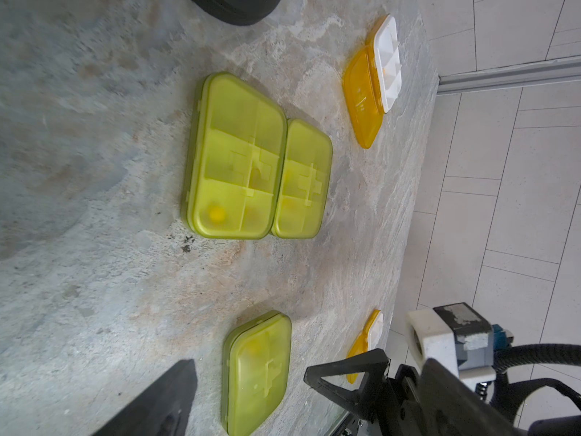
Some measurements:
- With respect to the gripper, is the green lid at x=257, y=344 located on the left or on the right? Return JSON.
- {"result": "left"}
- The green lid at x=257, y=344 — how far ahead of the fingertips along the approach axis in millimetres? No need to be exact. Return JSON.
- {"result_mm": 87}
